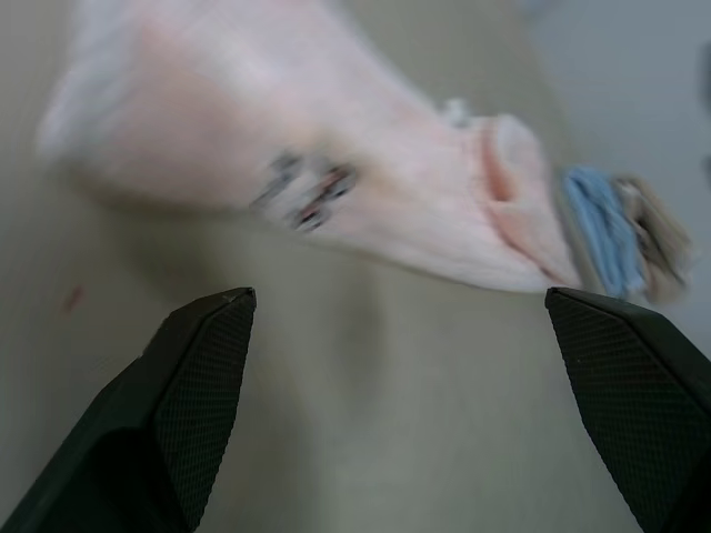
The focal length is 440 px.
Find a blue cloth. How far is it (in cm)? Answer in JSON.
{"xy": [611, 238], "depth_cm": 49.9}
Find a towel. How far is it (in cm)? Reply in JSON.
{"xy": [664, 252], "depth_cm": 52.0}
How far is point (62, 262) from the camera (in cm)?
9.0
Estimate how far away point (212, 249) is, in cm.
11.8
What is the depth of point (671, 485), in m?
0.062
